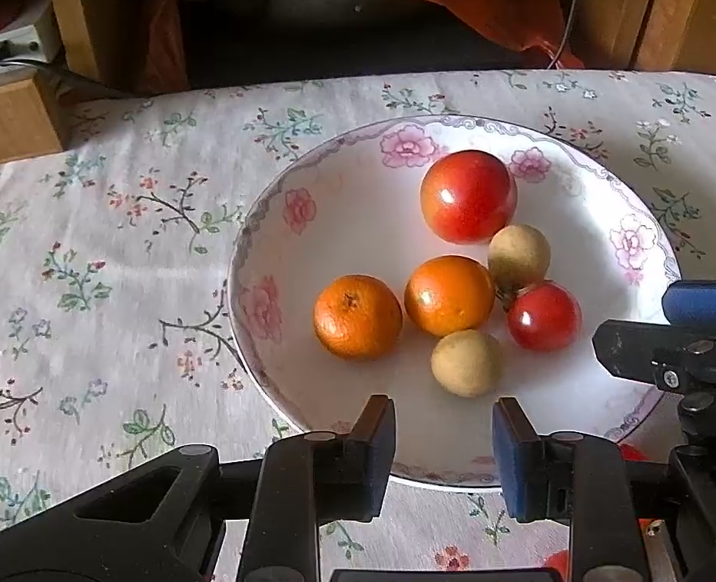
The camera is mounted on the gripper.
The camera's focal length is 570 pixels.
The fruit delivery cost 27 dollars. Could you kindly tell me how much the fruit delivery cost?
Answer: The fruit delivery cost 27 dollars.
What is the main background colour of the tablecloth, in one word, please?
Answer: White
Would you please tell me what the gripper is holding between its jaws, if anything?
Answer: The gripper isn't holding anything between its open jaws.
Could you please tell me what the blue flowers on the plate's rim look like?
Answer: The flowers on the plate's rim are actually pink, not blue.
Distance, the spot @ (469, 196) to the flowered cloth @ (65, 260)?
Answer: Roughly 206 mm.
